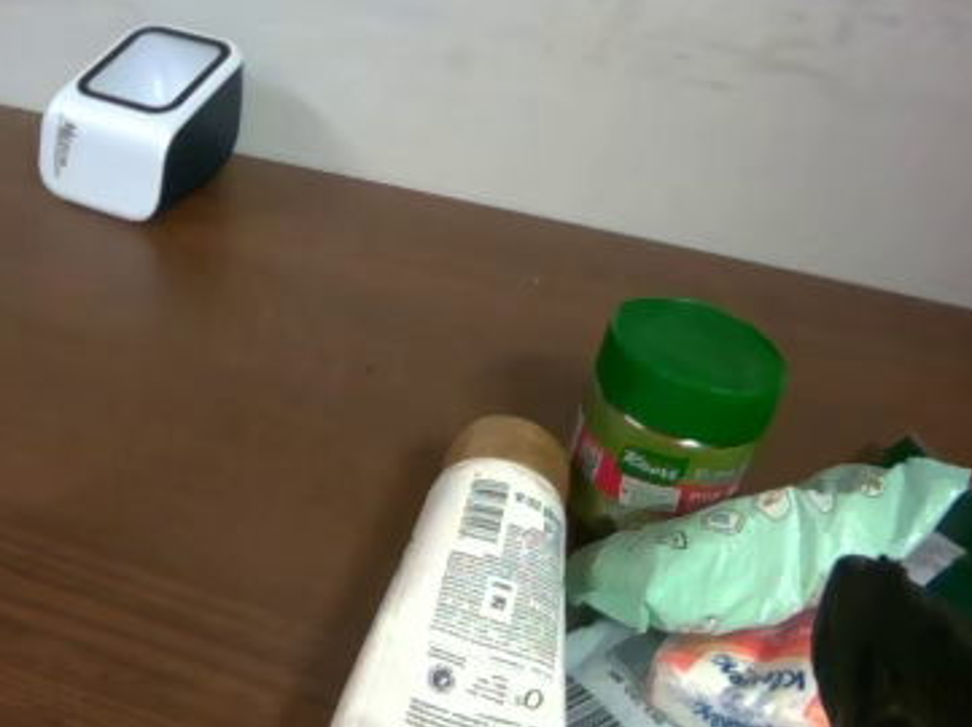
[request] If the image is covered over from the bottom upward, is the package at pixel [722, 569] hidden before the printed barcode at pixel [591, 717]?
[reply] no
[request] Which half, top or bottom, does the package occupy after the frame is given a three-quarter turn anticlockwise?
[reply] bottom
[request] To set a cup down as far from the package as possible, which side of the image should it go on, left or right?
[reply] left
